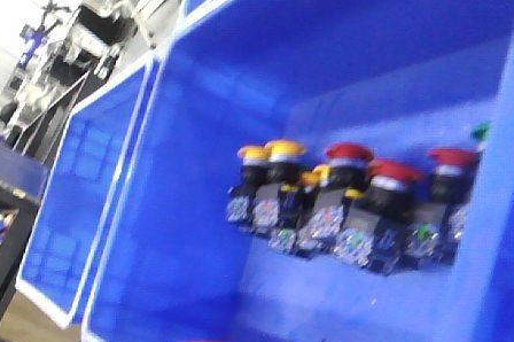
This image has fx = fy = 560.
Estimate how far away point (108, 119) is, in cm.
95.2
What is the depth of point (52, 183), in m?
1.002
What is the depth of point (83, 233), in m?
1.028
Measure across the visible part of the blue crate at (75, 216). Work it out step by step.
True span ≈ 32.5 cm
Opposite edges: (46, 311), (116, 80)
Span in pixels = sqrt((116 - 46)^2 + (311 - 80)^2) = 241 px
